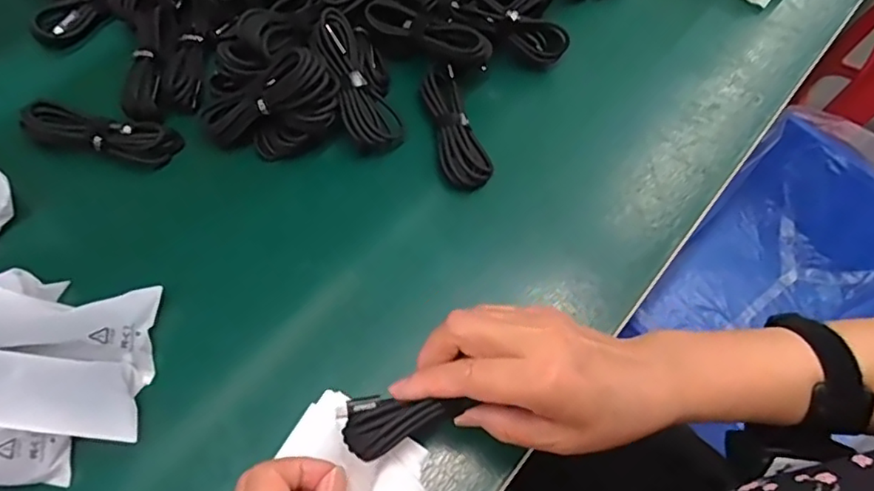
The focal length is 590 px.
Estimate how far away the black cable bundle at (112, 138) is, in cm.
44.2
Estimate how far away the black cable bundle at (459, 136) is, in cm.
46.4
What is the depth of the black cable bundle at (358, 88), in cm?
45.5
